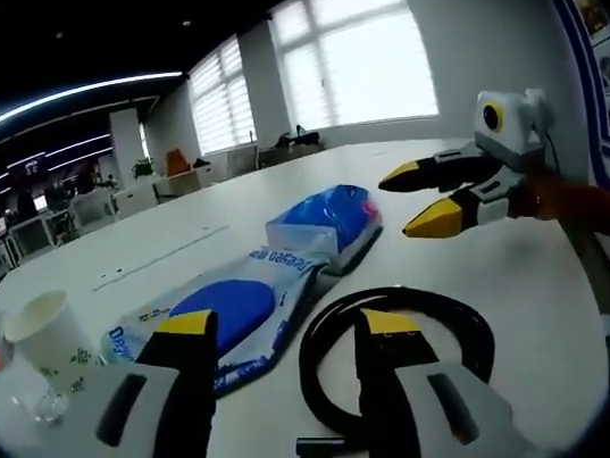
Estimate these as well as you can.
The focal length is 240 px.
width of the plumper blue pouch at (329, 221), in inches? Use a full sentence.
The plumper blue pouch at (329, 221) is approximately 3.6 in in width.

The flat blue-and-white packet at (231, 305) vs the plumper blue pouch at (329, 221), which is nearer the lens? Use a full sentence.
Out of the flat blue-and-white packet at (231, 305) and the plumper blue pouch at (329, 221), closest to the camera is the flat blue-and-white packet.

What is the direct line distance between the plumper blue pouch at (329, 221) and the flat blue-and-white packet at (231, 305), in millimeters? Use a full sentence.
The plumper blue pouch at (329, 221) and the flat blue-and-white packet at (231, 305) are 129 mm apart.

